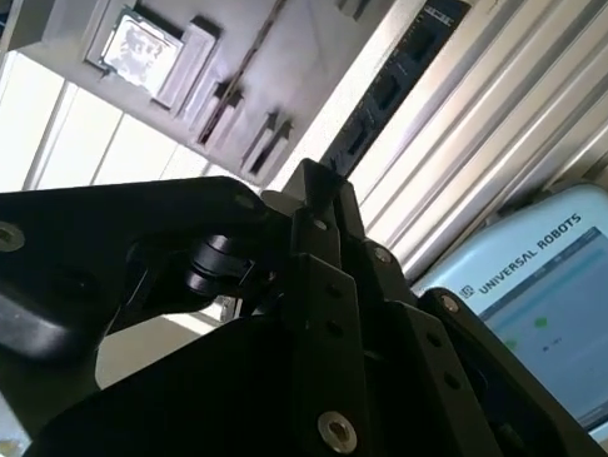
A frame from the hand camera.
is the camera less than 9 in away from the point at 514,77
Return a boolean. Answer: False
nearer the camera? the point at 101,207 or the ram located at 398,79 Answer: point at 101,207
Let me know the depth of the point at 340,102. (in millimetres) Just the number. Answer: 306
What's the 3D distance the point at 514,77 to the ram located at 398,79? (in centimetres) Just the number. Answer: 18.8
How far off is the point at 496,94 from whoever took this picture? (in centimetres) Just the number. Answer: 30.2
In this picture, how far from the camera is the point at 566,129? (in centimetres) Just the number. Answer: 31.3
